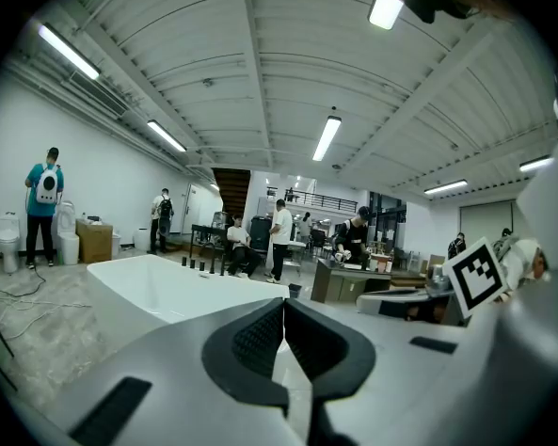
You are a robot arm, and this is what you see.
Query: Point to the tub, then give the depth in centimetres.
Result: 169,284, 111 cm
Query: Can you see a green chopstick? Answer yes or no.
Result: No.
